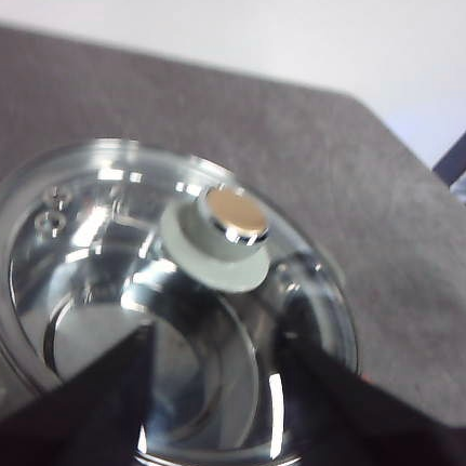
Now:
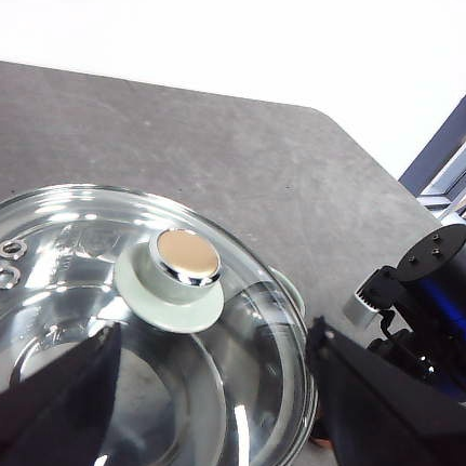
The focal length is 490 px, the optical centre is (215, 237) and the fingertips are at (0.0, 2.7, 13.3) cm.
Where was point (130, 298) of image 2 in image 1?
[175, 254]
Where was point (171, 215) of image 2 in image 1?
[213, 180]
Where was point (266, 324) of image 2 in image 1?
[304, 297]
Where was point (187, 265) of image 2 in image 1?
[236, 222]
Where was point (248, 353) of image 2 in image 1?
[281, 326]
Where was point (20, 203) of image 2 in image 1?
[63, 155]
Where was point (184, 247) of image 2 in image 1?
[233, 204]
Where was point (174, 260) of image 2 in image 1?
[224, 215]
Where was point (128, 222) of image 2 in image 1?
[170, 184]
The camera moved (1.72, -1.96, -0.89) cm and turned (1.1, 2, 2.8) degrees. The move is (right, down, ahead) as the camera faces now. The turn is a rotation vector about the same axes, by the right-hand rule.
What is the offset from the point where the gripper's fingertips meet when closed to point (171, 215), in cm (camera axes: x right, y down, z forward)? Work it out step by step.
In image 1: (213, 180)
Lens distortion: small
Corrected for the turn = (213, 180) rotated by (-1.1, -2, -2.8) degrees = (193, 190)
Shift in y = 190 − 215 = -25 px
Pixels from centre = 190 − 237 = -47 px
Depth = (focal length × move down − pixels from centre × move ahead) / shift = (490 × (-1.96) − (-47) × (-0.89)) / (-25) = (-960.4 − 41.83) / (-25) = -1002.23 / (-25) = 40.1 cm
Right of the camera = (x − centre x) × depth / focal length = (171 − 215) × 40.1 / 490 = -3.6 cm
Down from the camera = (y − centre y) × depth / focal length = (215 − 237) × 40.1 / 490 = -1.8 cm
From the fingertips = (right, down, depth) − fingertips = (-3.6, -1.8, 40.1) − (0.0, 2.7, 13.3) = (-3.6, -4.5, 26.8) cm
Is that point where the fingertips would close? no
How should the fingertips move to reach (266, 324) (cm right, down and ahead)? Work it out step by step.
In image 1: (304, 297)
Lens distortion: small
Corrected for the turn = (304, 297) rotated by (-1.1, -2, -2.8) degrees = (290, 302)
Shift in x = 290 − 266 = 24 px
Pixels from centre = 290 − 215 = 75 px
Depth = (focal length × move right − pixels from centre × move ahead) / shift = (490 × 1.72 − 75 × (-0.89)) / 24 = (842.8 − (-66.75)) / 24 = 909.55 / 24 = 37.9 cm
Right of the camera = (x − centre x) × depth / focal length = (266 − 215) × 37.9 / 490 = 3.9 cm
Down from the camera = (y − centre y) × depth / focal length = (324 − 237) × 37.9 / 490 = 6.7 cm
From the fingertips = (right, down, depth) − fingertips = (3.9, 6.7, 37.9) − (0.0, 2.7, 13.3) = (3.9, 4.0, 24.6) cm
Is that point where the fingertips would close? no
